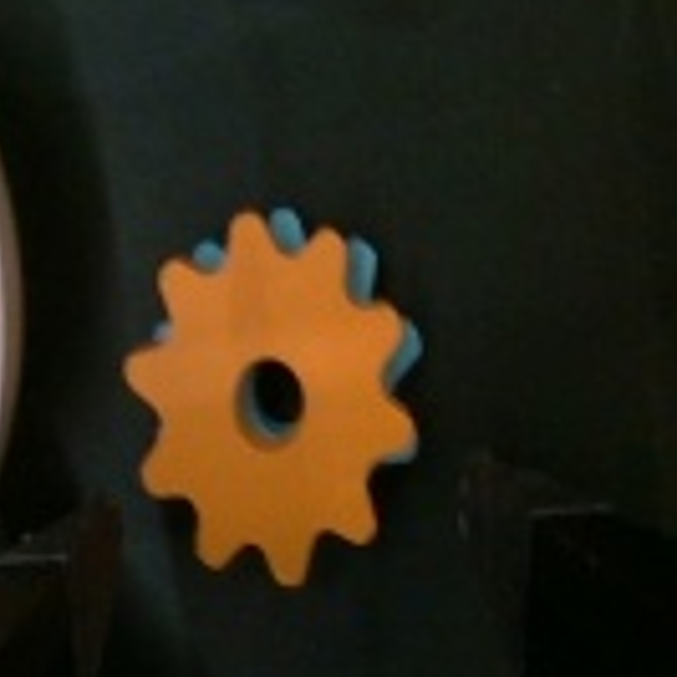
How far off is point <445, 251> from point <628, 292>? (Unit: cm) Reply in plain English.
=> The estimated distance from point <445, 251> to point <628, 292> is 3.9 centimeters.
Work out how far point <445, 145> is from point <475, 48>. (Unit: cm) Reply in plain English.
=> From point <445, 145> to point <475, 48> it is 1.5 centimeters.
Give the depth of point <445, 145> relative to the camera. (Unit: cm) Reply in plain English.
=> The depth of point <445, 145> is 16.8 centimeters.
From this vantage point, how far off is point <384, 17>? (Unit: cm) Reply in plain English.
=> From the viewpoint of this photo, point <384, 17> is 16.5 centimeters away.
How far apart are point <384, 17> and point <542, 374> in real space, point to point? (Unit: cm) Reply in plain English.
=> The real-world distance between point <384, 17> and point <542, 374> is approximately 6.5 centimeters.
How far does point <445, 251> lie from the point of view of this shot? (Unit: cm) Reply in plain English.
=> From the viewpoint of this photo, point <445, 251> is 17.1 centimeters away.
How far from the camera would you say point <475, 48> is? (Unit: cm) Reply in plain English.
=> From where the picture was taken, point <475, 48> is about 16.6 centimeters away.
